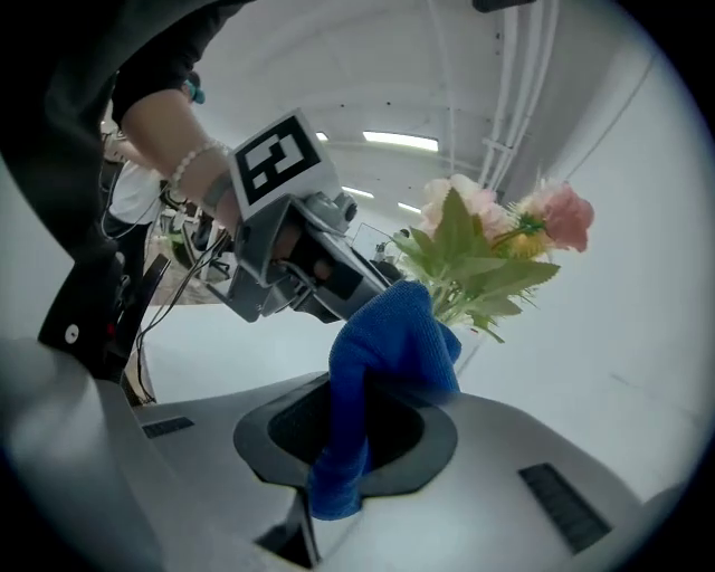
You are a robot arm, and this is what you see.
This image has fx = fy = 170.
How long would a straight line from the point at column 308, row 391 to the blue cloth near column 384, row 346 be? (Unit: centimetres) Leave out the unit.
=> 4.4
How long would a straight line from the point at column 454, row 211 to the point at column 441, row 317 be? (Unit: centimetres) Leave out the unit.
=> 8.2
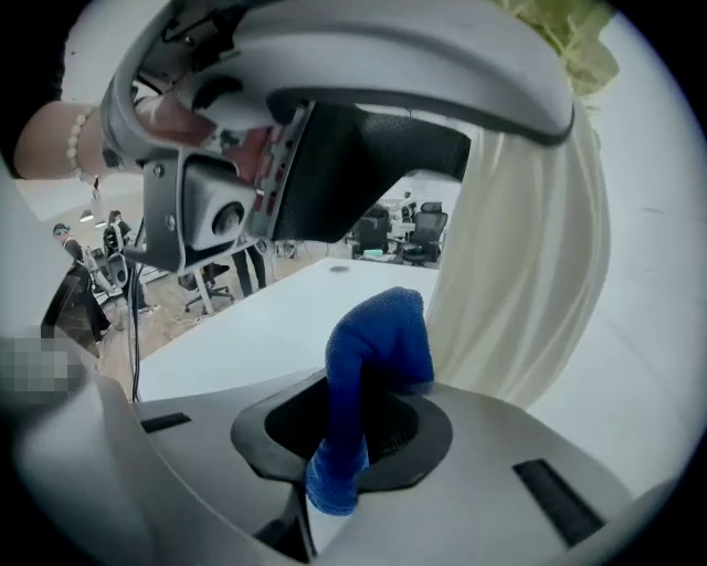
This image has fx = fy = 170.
How long would a straight line from the point at column 408, row 245 to the blue cloth near column 380, row 331 be? (Unit: centimetres) Leave out the unit.
=> 244.8
How long would a straight line from the point at column 415, row 325 to the point at column 319, row 347 be? (Unit: centimetres) Leave out the unit.
=> 17.8
